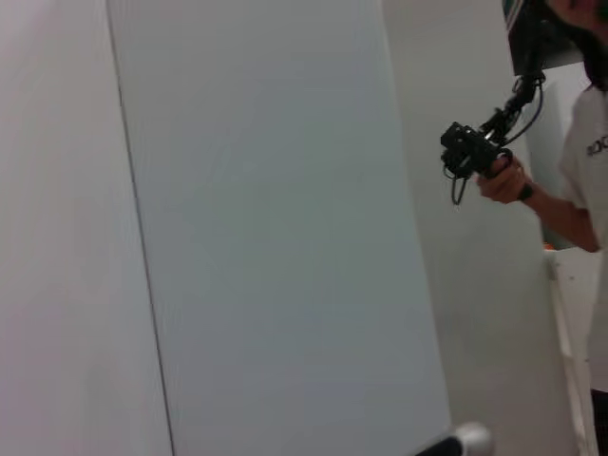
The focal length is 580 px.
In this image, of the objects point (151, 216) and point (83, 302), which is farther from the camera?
point (151, 216)

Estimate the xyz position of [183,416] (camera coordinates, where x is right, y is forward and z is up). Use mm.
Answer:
(-161, 826, -264)

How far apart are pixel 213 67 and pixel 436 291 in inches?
46.76

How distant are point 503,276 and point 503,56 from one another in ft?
2.239

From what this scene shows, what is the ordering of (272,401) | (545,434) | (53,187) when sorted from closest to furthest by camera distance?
1. (53,187)
2. (272,401)
3. (545,434)

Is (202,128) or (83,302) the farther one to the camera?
(202,128)

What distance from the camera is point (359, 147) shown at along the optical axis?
2.630 ft

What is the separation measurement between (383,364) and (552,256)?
3.865 ft

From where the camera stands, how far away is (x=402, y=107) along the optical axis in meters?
1.833

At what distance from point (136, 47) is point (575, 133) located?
795 mm

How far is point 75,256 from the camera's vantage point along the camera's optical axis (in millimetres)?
674

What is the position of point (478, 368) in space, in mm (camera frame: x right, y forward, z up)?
(552, 1780, -420)

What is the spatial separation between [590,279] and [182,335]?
1257 mm

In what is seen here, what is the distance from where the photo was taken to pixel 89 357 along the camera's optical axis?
67.1 cm

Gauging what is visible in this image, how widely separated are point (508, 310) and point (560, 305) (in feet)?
0.492

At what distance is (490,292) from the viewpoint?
1.784 m

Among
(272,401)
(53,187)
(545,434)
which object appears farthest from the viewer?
(545,434)

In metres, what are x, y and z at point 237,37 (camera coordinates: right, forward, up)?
(-0.084, 0.827, 0.275)

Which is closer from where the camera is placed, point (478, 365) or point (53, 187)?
point (53, 187)

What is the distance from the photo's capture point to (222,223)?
824 millimetres

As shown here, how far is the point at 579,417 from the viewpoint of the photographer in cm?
174.2

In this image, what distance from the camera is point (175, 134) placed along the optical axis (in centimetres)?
83.4

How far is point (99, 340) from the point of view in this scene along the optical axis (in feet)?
2.284
